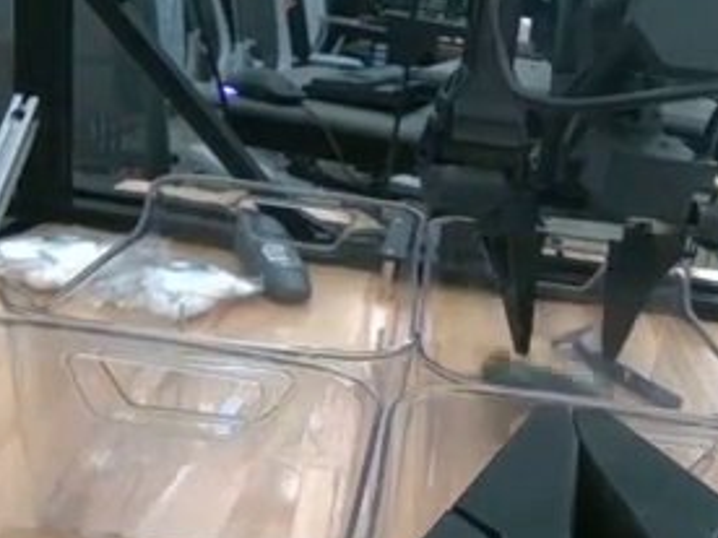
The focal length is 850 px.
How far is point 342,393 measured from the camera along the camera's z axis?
32.6 centimetres

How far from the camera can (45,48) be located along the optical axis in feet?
2.419

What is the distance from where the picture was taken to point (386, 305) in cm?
68.8

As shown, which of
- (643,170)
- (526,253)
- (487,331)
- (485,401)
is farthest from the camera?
(487,331)

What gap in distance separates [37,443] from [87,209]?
44.9 centimetres

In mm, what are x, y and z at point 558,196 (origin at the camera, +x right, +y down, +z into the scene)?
(108, -39, 445)

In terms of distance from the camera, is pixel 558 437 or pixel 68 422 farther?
pixel 68 422

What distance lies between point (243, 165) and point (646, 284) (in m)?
0.402

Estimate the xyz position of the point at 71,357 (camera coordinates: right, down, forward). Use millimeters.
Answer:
(-106, 34, 342)

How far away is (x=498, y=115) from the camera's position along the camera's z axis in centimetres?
69.2

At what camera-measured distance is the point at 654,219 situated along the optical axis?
428 mm

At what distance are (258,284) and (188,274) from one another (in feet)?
0.207

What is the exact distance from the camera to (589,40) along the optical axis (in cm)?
42.2

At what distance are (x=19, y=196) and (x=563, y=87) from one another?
506 millimetres

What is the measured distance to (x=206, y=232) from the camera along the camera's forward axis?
0.779 m

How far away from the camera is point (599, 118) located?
42.2cm

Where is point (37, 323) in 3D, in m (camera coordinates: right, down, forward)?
(-0.117, 0.021, 0.338)

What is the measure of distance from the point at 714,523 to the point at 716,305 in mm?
746

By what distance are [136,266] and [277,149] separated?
0.539 m

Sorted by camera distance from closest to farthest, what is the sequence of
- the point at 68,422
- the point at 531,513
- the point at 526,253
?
the point at 531,513 → the point at 68,422 → the point at 526,253

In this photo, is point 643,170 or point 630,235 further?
point 630,235

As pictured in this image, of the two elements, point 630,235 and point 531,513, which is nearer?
point 531,513

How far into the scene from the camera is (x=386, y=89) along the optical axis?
1.240 metres
